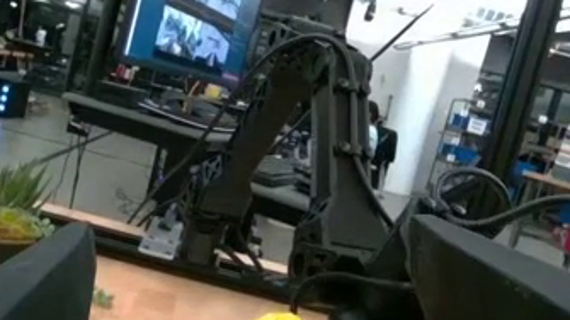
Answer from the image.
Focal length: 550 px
**Question:** Which one is closer up, the surface at (353, 230) or the surface at (444, 70)?
**Answer:** The surface at (353, 230).

**Question:** In terms of distance from the camera, by what margin does the surface at (169, 154) exceed the surface at (342, 91)? Roughly is fine.
**Answer:** 0.82 m.

**Question:** Please tell me the depth of the surface at (453, 317) as seen from the camera. Roughly is fine.
**Answer:** 0.10 m.

**Question:** From the surface at (444, 70), how far is the surface at (210, 308)? Roughly is fine.
**Answer:** 4.82 m.

**Question:** Quick one: depth of the surface at (210, 308)? Roughly is fine.
**Answer:** 0.67 m.

**Question:** Measure how far the surface at (169, 154) and the surface at (555, 165) are from each other. Roughly is fine.
**Answer:** 4.32 m.

**Question:** The surface at (555, 165) — depth? Roughly is fine.
**Answer:** 4.87 m.

**Question:** distance from the surface at (453, 317) to the surface at (353, 230)? Roughly is fine.
**Answer:** 0.33 m.

